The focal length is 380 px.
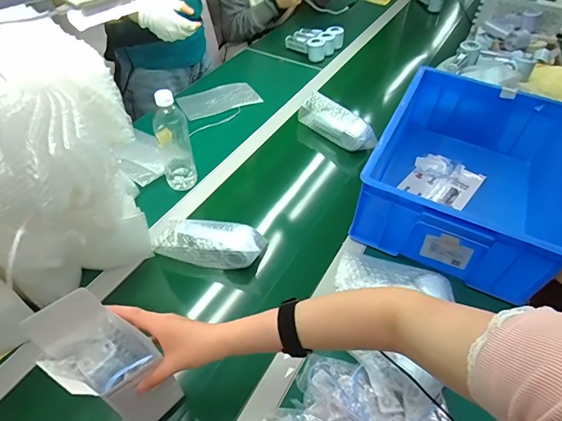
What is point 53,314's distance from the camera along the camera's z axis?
1.260ft

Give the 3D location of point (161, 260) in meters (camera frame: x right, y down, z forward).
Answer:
(-0.230, 0.096, 0.732)

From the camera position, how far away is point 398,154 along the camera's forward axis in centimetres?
87.3

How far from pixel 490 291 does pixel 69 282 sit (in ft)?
2.39

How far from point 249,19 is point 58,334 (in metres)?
1.25

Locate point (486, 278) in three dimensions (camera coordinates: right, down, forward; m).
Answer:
(0.359, 0.119, 0.662)

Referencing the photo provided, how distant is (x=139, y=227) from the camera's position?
2.126 ft

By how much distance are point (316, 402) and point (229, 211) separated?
1045 millimetres

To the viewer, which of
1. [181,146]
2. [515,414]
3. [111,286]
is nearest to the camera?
[515,414]

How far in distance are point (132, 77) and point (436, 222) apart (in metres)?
0.88

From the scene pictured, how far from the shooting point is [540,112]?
0.83 m

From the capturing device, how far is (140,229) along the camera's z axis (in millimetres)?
654

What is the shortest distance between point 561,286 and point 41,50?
1.34 m

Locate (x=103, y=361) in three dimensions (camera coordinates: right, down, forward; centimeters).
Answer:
(-19.2, 16.3, 40.8)

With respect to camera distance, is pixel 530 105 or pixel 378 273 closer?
pixel 378 273

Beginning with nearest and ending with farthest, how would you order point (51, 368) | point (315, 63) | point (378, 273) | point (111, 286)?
point (51, 368), point (378, 273), point (111, 286), point (315, 63)

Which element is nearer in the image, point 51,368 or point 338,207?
point 51,368

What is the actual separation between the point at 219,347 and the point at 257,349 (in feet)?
0.15

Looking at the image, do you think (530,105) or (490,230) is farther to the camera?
(530,105)

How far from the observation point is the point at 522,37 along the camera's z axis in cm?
112.0

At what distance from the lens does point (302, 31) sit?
130.1 cm

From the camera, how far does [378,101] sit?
1.97 meters

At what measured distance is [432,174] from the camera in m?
0.87
